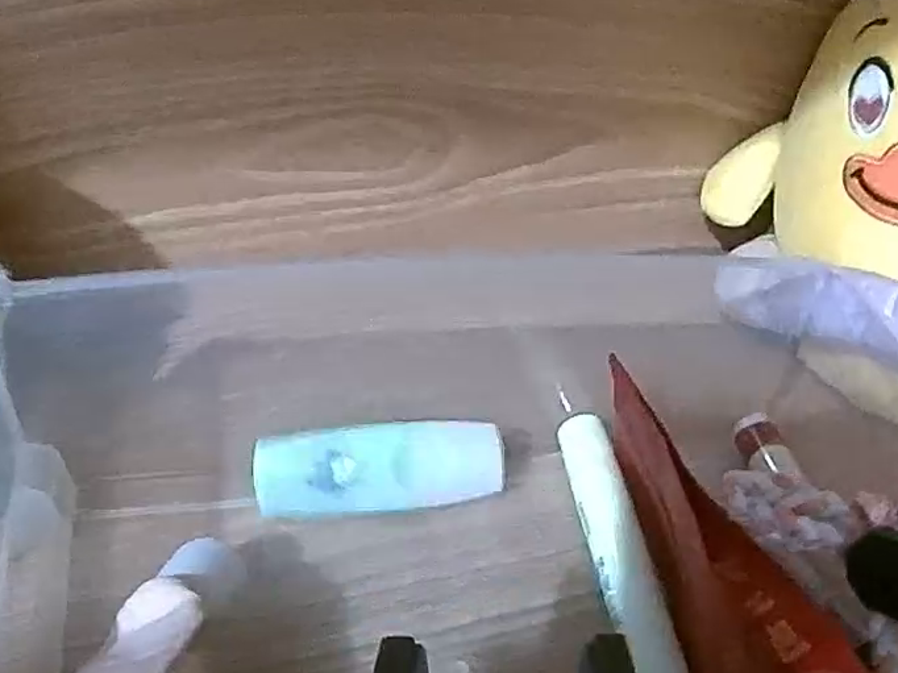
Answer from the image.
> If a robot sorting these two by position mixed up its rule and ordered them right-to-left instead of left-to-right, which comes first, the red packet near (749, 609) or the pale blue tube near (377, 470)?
The red packet
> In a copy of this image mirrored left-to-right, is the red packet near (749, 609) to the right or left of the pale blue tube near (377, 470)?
Left
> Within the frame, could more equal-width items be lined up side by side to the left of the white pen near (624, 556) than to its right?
Yes
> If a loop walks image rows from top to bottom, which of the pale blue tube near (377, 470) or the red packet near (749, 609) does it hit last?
The red packet
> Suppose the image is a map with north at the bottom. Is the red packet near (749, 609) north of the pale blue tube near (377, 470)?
Yes
